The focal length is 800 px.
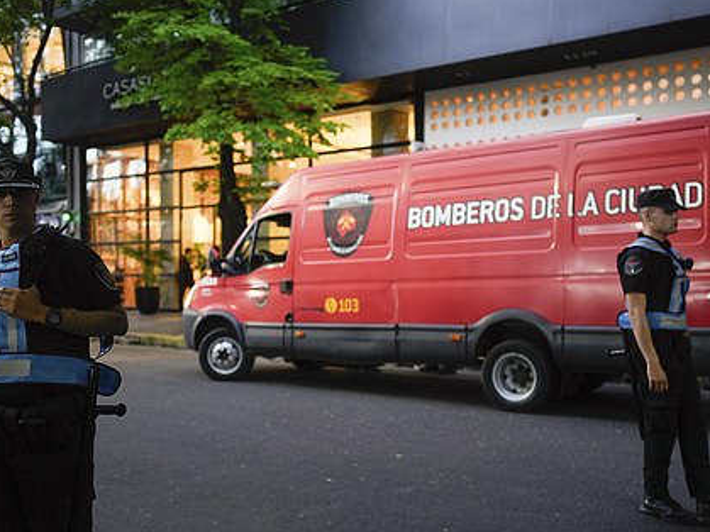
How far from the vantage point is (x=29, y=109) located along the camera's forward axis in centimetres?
2042

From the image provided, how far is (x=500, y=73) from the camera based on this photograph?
15.9 meters

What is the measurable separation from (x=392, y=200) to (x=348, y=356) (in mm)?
1852

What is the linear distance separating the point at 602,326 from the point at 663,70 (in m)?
8.53

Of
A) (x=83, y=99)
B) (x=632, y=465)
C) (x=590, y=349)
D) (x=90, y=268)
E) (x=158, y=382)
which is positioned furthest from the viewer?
(x=83, y=99)

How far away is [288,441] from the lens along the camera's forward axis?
21.6 feet

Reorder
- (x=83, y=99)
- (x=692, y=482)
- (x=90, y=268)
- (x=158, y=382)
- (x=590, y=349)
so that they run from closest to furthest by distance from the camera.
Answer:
(x=90, y=268) → (x=692, y=482) → (x=590, y=349) → (x=158, y=382) → (x=83, y=99)

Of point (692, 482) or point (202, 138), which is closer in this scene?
point (692, 482)

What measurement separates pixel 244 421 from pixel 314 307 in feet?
7.44

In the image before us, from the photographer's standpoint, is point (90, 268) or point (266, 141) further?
point (266, 141)

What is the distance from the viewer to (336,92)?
16399mm

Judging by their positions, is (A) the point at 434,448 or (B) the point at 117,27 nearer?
(A) the point at 434,448

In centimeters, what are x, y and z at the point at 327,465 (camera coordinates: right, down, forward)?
(-19, 143, 577)

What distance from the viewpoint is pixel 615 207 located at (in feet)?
23.9

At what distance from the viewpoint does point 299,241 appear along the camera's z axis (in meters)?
9.69

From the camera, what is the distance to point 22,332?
2603 mm

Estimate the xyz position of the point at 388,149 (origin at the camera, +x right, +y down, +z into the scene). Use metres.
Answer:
(0.79, -2.68, 18.48)

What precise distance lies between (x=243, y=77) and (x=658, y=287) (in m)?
10.9

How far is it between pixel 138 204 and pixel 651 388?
22154mm

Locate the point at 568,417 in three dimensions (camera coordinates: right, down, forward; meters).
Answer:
(2.03, 1.44, 7.54)

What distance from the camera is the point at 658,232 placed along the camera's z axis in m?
4.44

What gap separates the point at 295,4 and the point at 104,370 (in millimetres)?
17341

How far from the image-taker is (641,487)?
200 inches
